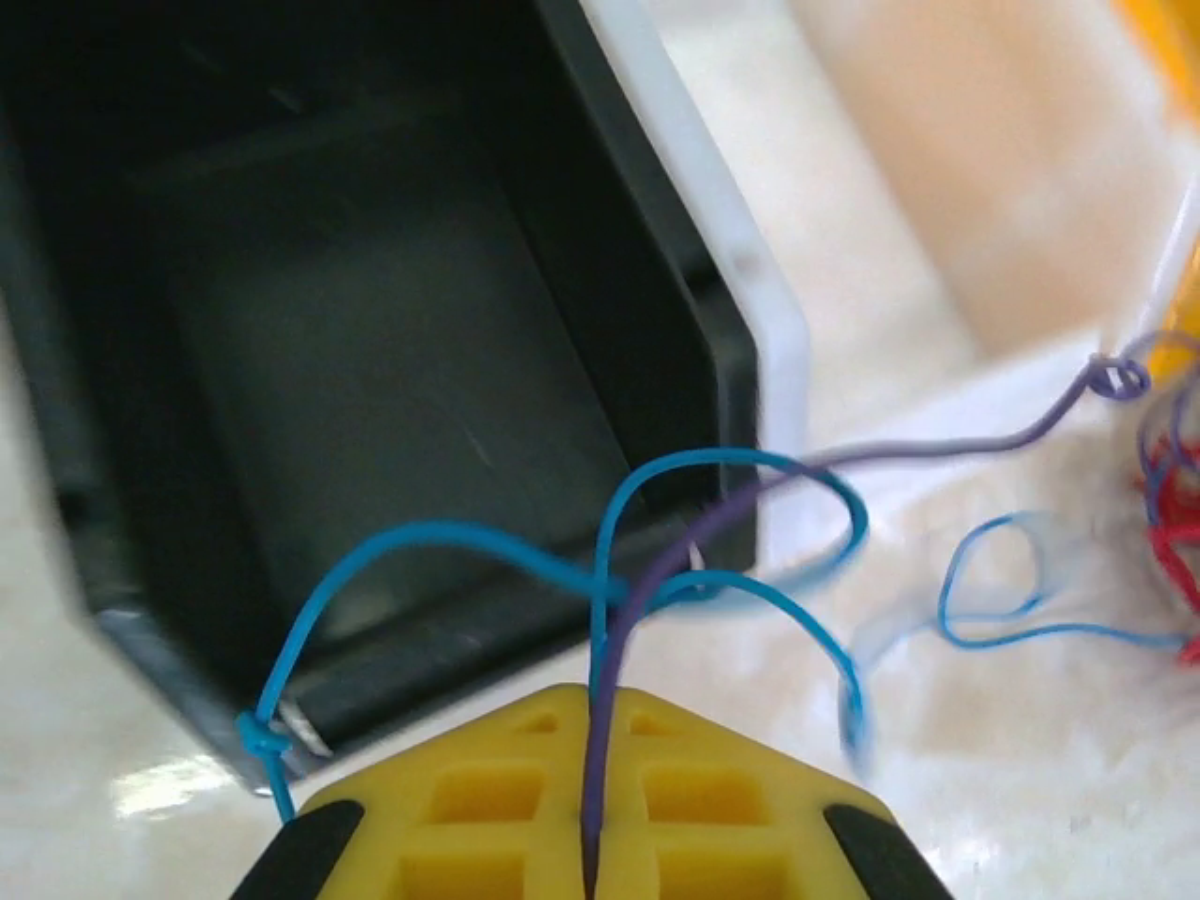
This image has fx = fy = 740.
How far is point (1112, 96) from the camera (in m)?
0.17
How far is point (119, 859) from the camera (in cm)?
17.0
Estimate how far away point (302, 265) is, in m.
0.21
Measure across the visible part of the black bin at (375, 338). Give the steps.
Physical span ≈ 11.9 cm
Edges: (36, 416), (630, 107)
Span in pixels = √((630 − 36)² + (416 − 107)²) = 670 px
